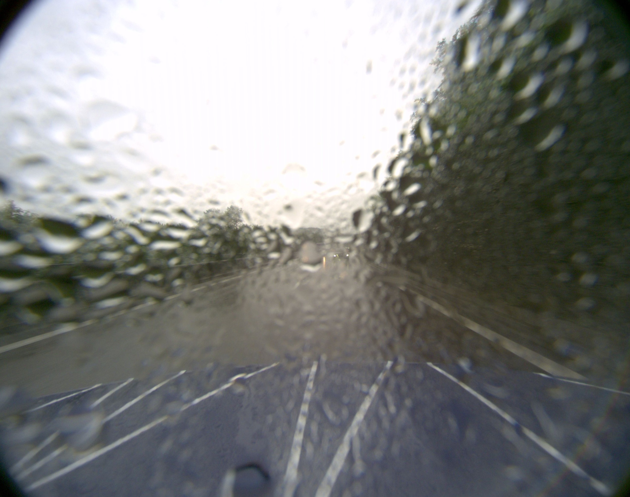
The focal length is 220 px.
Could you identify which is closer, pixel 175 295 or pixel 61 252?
pixel 175 295

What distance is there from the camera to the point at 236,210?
2774cm

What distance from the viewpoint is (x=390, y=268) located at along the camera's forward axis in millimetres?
14338

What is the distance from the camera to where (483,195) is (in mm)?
6809

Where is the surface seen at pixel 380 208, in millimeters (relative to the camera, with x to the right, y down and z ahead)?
(7750, -5085, 26713)

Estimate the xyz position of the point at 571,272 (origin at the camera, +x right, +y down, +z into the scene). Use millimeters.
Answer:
(4496, 379, 3900)

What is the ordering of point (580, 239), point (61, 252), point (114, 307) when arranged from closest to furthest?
point (580, 239)
point (114, 307)
point (61, 252)

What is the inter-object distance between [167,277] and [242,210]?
2049 centimetres

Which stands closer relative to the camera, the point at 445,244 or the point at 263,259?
the point at 445,244

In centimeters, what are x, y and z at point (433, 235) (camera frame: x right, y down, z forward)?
(511, -67, 959)

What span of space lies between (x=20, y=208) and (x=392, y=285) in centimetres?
2955

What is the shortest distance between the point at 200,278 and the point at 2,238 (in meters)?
8.55

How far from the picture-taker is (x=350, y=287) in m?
8.96

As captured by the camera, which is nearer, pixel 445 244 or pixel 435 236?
pixel 445 244

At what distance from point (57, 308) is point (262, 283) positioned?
658 cm

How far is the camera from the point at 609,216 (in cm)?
358

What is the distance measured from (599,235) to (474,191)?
4245mm

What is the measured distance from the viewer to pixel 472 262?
6.63 m

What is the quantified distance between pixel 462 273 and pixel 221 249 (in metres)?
23.7

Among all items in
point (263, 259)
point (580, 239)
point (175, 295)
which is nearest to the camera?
point (580, 239)

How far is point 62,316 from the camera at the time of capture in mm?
5438

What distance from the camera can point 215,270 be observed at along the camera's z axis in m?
13.3

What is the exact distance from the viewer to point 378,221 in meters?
26.1
